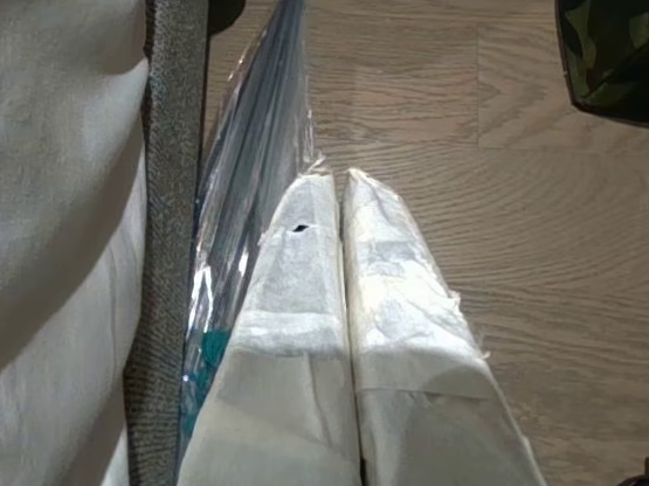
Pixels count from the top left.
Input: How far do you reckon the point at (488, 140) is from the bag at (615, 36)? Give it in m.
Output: Somewhere around 0.143 meters.
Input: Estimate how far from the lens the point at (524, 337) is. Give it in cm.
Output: Approximately 71.5 centimeters.
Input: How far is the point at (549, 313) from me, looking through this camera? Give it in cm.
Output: Maybe 72.0 centimeters.
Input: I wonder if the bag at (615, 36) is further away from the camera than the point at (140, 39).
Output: yep
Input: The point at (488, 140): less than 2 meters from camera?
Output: yep
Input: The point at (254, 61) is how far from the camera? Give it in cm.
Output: Maybe 73.7 centimeters.
